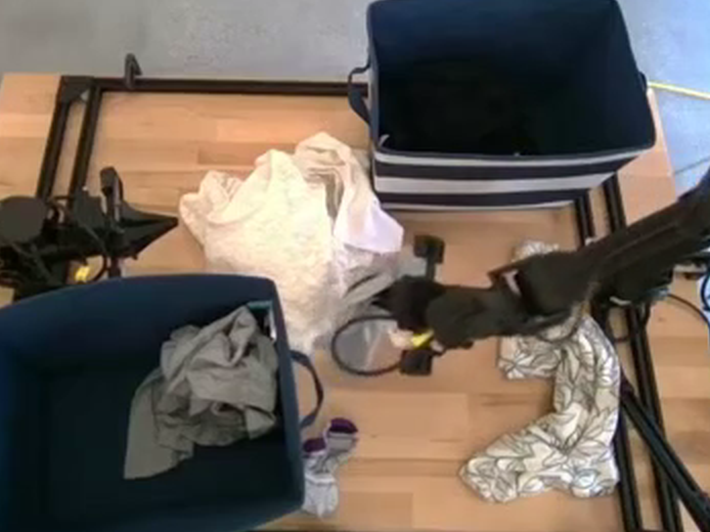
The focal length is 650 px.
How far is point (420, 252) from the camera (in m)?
0.837
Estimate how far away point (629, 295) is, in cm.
91.6
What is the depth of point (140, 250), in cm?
88.9
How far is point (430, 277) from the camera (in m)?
0.849
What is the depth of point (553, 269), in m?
0.729
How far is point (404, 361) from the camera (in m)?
0.815
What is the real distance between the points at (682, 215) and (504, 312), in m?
0.209
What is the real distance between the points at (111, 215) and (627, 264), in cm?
63.4
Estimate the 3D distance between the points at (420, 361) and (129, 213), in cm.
42.5
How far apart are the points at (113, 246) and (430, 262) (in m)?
0.416
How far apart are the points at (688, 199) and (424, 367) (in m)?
0.361
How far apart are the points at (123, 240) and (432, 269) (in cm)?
40.4
